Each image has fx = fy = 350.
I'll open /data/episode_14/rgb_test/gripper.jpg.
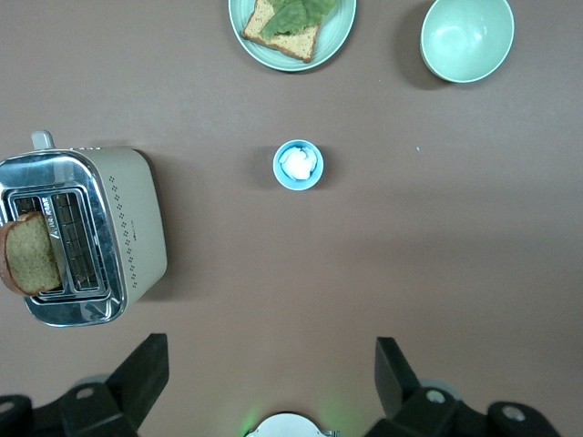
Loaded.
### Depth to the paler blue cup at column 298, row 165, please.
That's 58.5 cm.

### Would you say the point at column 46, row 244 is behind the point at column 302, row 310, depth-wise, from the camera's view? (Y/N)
N

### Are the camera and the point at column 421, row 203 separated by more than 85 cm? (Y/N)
N

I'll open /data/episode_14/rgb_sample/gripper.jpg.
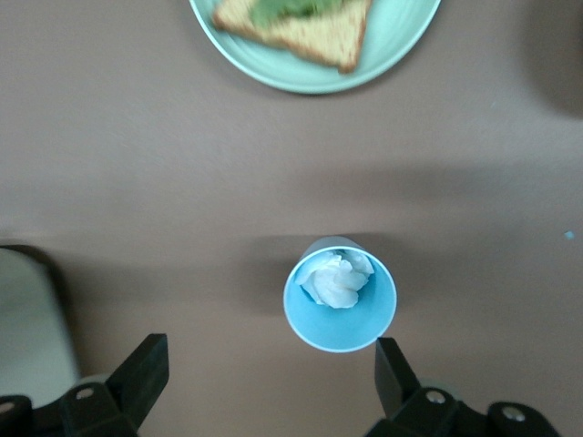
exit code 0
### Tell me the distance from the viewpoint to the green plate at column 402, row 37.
Depth: 27.3 cm.

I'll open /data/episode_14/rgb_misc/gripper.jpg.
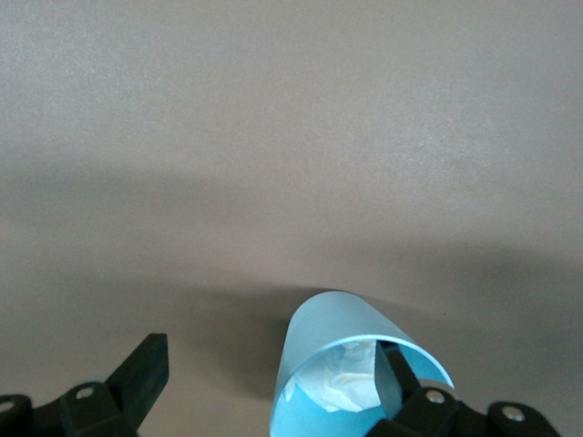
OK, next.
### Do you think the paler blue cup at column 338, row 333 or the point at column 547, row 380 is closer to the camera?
Going with the paler blue cup at column 338, row 333.

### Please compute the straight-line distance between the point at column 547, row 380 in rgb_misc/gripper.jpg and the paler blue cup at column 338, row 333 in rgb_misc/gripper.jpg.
My estimate is 18.0 cm.

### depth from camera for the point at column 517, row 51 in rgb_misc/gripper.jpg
Roughly 19.8 cm.

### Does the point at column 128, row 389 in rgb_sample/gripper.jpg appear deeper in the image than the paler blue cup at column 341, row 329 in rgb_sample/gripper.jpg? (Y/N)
N

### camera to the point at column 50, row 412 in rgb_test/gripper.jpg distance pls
It's about 10.2 cm away.

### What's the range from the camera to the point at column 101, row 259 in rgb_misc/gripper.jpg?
Roughly 20.7 cm from the viewpoint.

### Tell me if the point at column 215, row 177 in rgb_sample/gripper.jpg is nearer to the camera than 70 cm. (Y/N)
Y

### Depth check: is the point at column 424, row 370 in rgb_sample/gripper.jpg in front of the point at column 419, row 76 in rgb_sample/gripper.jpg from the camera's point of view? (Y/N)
N

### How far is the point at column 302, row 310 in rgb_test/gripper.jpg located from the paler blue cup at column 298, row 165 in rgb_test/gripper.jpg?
Estimated: 28.5 cm.

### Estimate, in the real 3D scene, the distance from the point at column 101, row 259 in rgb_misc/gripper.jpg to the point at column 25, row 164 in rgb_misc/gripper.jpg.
Roughly 6.7 cm in a straight line.

